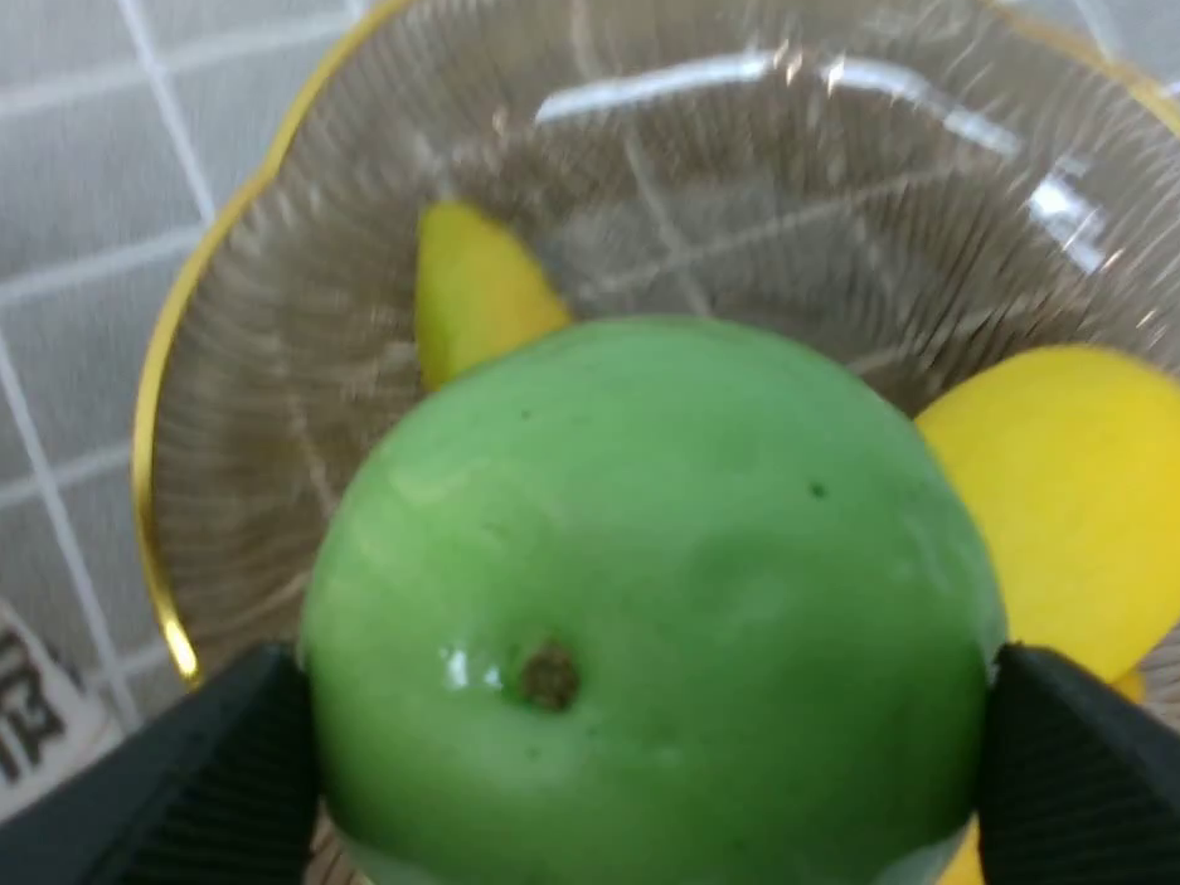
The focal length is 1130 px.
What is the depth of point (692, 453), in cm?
9.5
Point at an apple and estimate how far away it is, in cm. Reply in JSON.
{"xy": [652, 612], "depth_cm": 8.9}
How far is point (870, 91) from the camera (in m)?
0.269
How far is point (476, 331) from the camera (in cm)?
21.5
